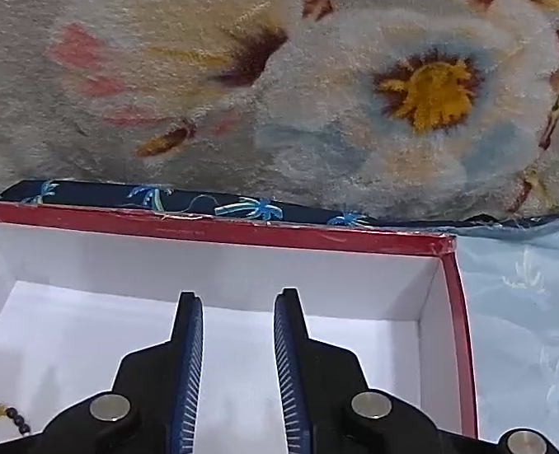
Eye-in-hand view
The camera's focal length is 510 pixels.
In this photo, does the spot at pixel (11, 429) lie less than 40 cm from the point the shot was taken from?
yes

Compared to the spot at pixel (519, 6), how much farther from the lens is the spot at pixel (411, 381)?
about 5.7 cm

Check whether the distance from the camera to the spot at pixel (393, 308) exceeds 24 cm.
yes

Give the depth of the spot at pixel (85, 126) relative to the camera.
about 37.4 cm

